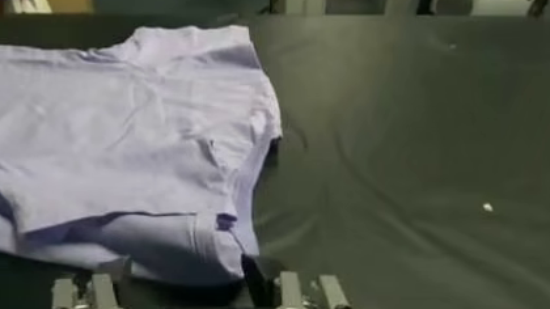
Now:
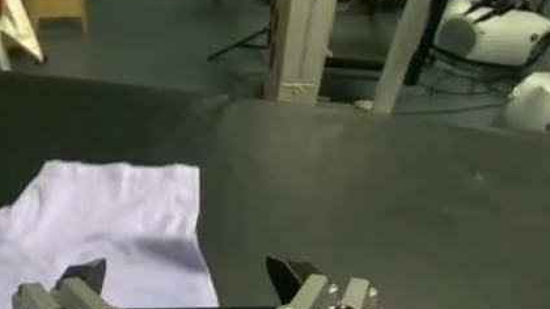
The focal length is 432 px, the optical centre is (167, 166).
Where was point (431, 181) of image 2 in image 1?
[411, 50]
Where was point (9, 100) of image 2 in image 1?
[52, 30]
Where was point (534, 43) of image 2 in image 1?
[531, 2]
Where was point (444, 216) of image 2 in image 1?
[422, 70]
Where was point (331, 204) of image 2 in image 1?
[329, 70]
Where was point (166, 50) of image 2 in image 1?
hidden
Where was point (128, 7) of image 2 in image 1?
[133, 1]
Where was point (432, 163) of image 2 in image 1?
[413, 40]
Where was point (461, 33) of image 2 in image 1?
out of view
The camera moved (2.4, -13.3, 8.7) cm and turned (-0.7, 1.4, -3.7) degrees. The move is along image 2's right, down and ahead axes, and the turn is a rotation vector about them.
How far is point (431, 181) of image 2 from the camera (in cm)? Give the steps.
Same point in image 1: (411, 50)
Lens distortion: small
Without the rotation = (411, 50) rotated by (0.7, -1.4, 3.7) degrees = (405, 61)
Parallax in y = 61 - 181 = -120 px
Pixels from centre = 61 - 166 = -105 px
Depth = (focal length * move down - pixels from centre * move ahead) / parallax = (432 * (-13.3) - (-105) * 8.7) / (-120) = (-5745.6 - (-913.5)) / (-120) = -4832.1 / (-120) = 40.3 cm
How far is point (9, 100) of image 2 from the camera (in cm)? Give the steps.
Same point in image 1: (52, 30)
Lens distortion: small
Without the rotation = (52, 30) rotated by (0.7, -1.4, 3.7) degrees = (49, 16)
Parallax in y = 16 - 100 = -84 px
Pixels from centre = 16 - 166 = -150 px
Depth = (focal length * move down - pixels from centre * move ahead) / parallax = (432 * (-13.3) - (-150) * 8.7) / (-84) = (-5745.6 - (-1305)) / (-84) = -4440.6 / (-84) = 52.9 cm
